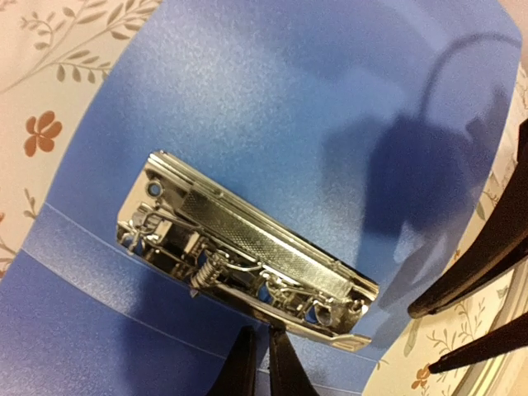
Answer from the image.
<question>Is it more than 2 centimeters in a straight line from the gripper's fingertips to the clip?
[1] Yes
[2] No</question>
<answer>1</answer>
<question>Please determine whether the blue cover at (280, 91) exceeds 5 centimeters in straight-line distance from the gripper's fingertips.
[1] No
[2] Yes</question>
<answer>2</answer>
